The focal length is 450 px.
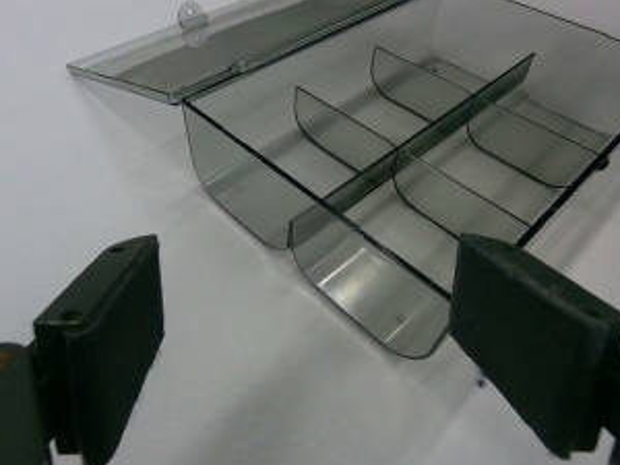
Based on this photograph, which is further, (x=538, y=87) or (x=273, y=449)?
(x=538, y=87)

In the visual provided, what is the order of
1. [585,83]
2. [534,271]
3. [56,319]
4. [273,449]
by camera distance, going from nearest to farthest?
[56,319]
[534,271]
[273,449]
[585,83]

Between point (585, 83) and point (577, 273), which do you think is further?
point (585, 83)

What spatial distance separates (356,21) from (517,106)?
0.348ft

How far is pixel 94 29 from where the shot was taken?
28.6 centimetres

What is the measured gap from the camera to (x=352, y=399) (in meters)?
0.145

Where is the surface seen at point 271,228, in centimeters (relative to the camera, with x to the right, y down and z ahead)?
(-1.5, -0.2, 17.1)

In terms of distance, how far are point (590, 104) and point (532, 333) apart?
216 mm

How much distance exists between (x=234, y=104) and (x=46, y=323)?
143mm

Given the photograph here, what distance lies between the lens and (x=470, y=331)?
9.6 centimetres

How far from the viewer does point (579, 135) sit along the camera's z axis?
245 mm

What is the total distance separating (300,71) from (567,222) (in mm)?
135

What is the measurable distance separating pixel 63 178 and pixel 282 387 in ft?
0.454

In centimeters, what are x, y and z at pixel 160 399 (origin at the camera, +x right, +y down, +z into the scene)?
(-4.8, 5.3, 13.9)

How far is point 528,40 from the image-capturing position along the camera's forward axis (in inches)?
9.68

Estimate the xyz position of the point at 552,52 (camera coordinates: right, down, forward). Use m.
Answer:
(0.124, -0.093, 0.241)

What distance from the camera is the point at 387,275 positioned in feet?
0.438

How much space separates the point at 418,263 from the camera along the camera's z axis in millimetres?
181

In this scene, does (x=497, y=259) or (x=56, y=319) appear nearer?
(x=56, y=319)

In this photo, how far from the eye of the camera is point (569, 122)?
25.1 cm

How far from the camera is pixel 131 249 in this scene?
80 mm

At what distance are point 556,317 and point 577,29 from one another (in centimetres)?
21.1

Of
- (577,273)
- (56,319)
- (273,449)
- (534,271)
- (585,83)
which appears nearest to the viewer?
(56,319)
